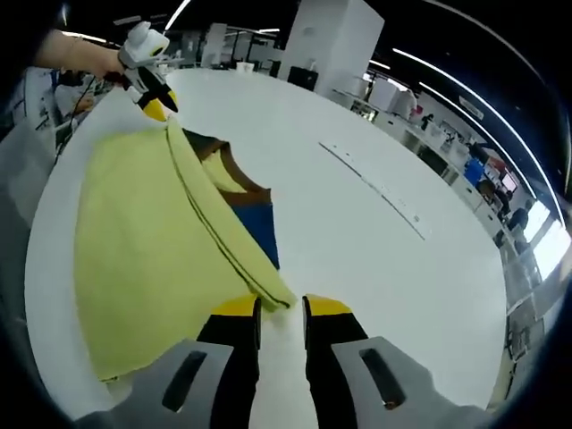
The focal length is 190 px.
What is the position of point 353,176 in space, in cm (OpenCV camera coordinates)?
(13.0, -7.1, 32.4)

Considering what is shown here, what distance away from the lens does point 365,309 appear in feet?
0.502

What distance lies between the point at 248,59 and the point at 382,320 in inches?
251.81

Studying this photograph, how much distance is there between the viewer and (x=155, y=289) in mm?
118

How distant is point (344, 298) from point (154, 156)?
0.297 meters

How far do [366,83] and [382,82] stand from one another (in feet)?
1.007

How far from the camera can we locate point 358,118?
77.1 centimetres

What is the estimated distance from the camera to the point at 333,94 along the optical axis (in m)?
2.407

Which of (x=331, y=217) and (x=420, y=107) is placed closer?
(x=331, y=217)

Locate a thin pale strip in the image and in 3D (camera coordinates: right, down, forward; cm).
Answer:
(375, 189), at (17.0, -4.6, 31.4)

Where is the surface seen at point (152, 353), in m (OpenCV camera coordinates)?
(-0.093, 0.099, 0.083)

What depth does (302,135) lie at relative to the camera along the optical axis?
397 mm

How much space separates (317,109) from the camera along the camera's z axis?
64.0cm

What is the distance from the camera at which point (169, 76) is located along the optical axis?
77.4cm

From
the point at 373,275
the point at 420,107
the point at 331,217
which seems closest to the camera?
the point at 373,275

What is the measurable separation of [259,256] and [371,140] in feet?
1.879

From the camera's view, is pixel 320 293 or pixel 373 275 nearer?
pixel 320 293

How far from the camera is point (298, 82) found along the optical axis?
223.3 centimetres
